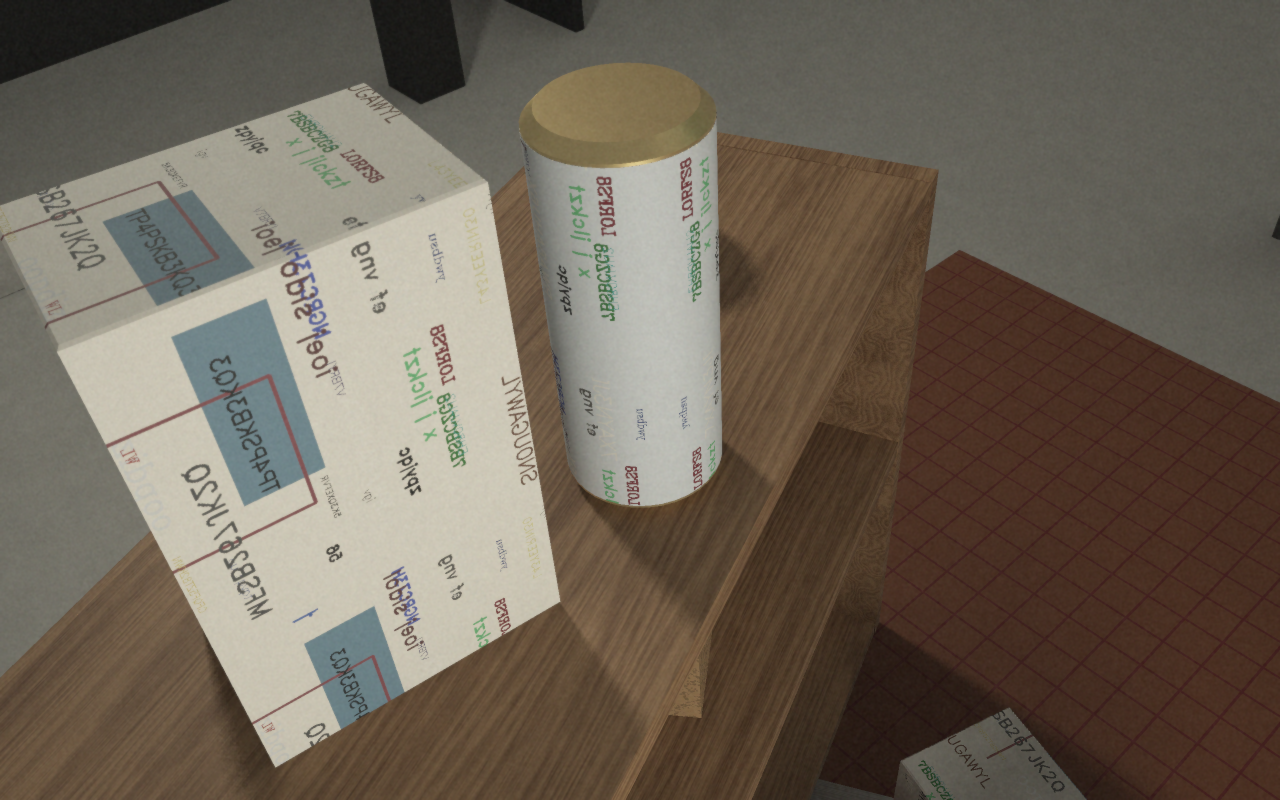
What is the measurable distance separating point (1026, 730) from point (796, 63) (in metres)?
2.558

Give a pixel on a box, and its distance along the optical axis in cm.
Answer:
(306, 397), 24.6 cm

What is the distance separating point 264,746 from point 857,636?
0.488 metres

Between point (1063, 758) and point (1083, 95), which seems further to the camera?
point (1083, 95)

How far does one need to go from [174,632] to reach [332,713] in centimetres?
7.0

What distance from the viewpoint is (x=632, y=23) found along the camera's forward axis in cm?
315.9

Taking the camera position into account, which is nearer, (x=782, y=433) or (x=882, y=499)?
(x=782, y=433)

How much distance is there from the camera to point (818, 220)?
0.490 metres

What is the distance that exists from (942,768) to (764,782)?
117 mm

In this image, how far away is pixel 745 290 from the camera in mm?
455

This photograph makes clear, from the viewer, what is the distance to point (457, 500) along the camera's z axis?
0.291 metres

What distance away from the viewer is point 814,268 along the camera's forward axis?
1.521ft

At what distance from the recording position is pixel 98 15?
321.6cm

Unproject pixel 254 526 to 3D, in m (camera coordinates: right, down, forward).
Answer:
(-0.088, 0.029, 0.256)

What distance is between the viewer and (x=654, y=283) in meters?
0.305

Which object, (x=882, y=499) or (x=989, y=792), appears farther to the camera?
(x=882, y=499)

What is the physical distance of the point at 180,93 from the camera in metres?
2.999

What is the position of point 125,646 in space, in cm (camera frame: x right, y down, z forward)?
(-15.6, 7.5, 33.9)
